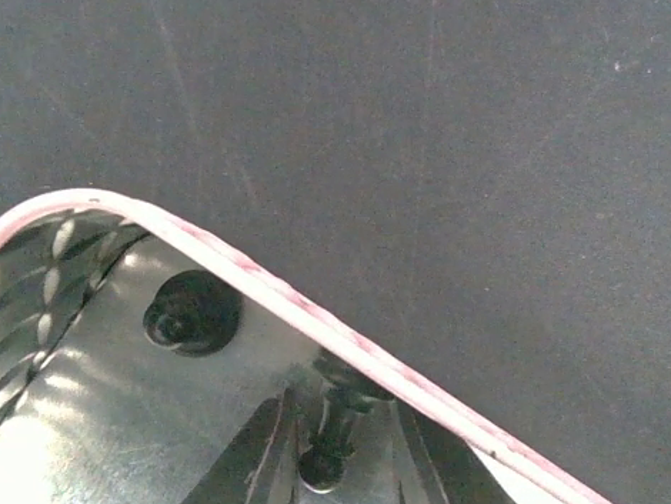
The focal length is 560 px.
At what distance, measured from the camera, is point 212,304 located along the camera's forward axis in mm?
99

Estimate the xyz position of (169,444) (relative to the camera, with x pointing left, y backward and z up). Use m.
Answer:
(0.031, -0.106, -0.036)

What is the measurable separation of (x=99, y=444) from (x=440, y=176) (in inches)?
3.31

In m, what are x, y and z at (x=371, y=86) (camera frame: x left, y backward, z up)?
(-0.007, -0.114, 0.034)

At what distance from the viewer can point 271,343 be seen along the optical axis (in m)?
0.108

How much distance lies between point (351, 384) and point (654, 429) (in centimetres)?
6.2

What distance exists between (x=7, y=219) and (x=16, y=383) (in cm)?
5.1

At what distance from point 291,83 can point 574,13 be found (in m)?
0.062

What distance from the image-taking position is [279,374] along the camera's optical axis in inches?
4.25

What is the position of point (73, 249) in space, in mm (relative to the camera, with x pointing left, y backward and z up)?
(39, -81, 0)

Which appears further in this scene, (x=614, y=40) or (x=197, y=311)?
(x=614, y=40)

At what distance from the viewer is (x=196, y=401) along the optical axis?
0.107 meters

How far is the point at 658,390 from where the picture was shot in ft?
0.370

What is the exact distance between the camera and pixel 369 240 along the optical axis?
0.112 metres

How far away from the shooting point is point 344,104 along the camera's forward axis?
113mm

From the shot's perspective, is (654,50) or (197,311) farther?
(654,50)

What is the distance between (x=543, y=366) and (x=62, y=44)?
11.7 centimetres

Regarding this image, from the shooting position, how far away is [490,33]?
0.379 feet

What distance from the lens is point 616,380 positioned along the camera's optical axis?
112 millimetres

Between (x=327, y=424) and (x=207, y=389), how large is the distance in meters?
0.024
